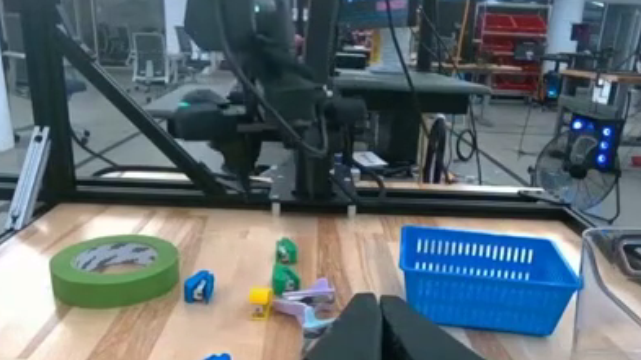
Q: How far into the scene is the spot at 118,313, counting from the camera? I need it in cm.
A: The camera sees the spot at 118,313 at a depth of 45.8 centimetres.
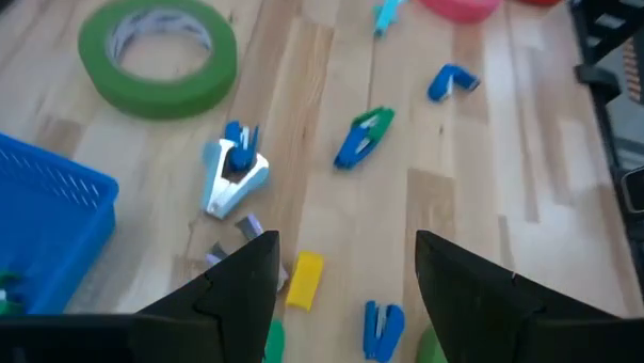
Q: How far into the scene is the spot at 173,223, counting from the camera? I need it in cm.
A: The camera sees the spot at 173,223 at a depth of 24.6 centimetres.
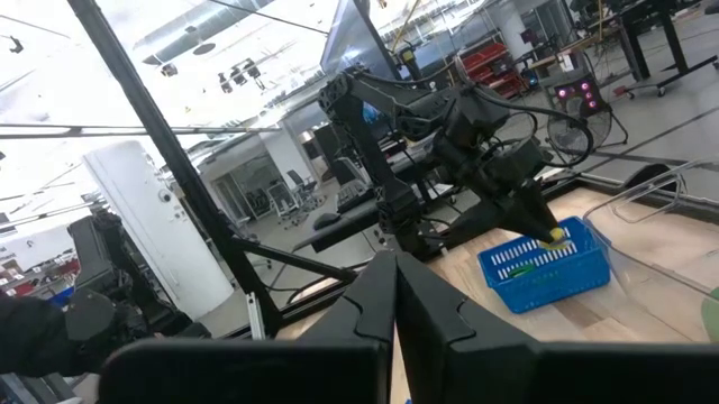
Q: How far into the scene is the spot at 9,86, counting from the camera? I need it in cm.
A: The camera sees the spot at 9,86 at a depth of 300.8 centimetres.
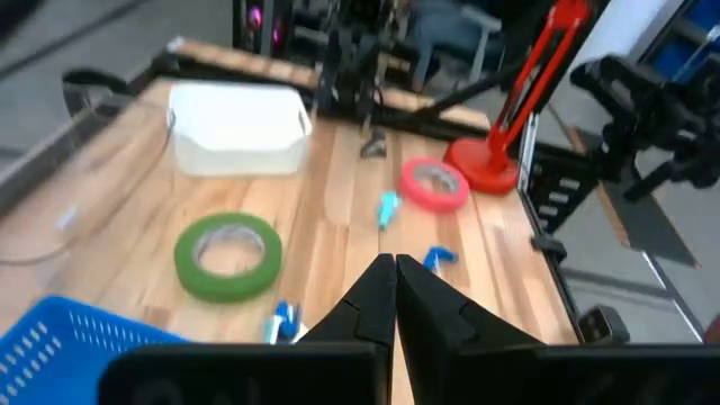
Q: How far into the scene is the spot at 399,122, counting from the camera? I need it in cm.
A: The camera sees the spot at 399,122 at a depth of 74.6 centimetres.
